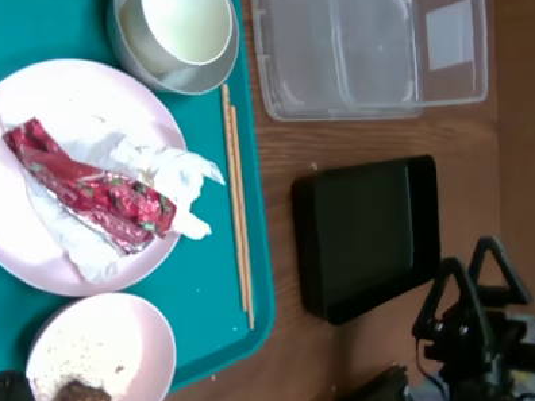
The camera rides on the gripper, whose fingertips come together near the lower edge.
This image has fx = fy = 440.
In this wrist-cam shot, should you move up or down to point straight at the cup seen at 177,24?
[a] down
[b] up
b
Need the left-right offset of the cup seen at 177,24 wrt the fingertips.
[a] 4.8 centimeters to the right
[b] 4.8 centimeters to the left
b
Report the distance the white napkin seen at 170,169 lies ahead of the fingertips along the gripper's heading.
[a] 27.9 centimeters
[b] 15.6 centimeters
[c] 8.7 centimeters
a
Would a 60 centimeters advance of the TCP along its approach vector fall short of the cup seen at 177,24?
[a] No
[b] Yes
a
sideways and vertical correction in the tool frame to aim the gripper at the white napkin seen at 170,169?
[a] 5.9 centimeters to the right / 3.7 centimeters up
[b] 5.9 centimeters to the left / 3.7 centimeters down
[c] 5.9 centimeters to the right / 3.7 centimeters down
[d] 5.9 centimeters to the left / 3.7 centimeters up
b
